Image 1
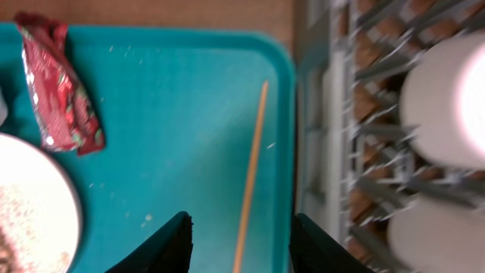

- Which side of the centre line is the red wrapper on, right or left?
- left
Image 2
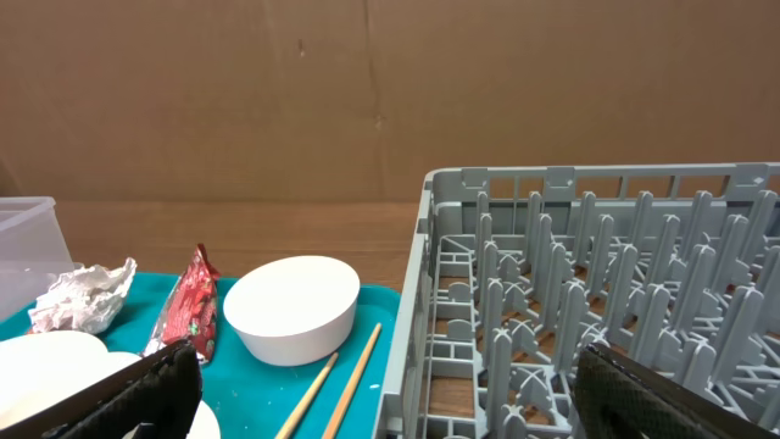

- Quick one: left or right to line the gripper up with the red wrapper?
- left
